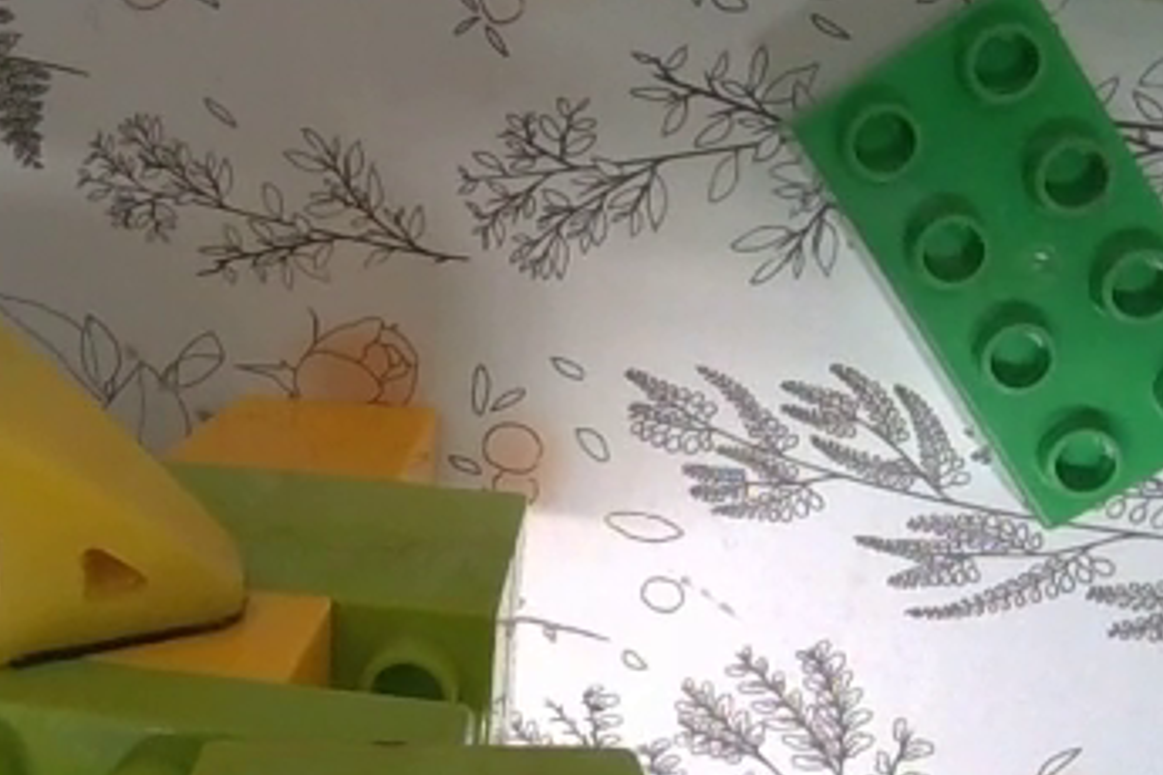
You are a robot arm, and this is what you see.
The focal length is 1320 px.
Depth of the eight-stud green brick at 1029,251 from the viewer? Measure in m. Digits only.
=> 0.162
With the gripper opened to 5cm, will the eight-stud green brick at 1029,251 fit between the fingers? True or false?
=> true
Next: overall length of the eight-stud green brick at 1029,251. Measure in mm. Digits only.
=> 62
